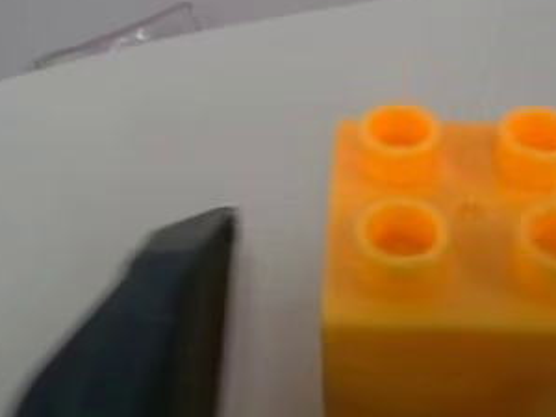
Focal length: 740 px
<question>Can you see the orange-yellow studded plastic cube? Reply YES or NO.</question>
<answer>YES</answer>
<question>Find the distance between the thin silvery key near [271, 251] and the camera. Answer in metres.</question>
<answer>I can't find the thin silvery key in this picture.</answer>
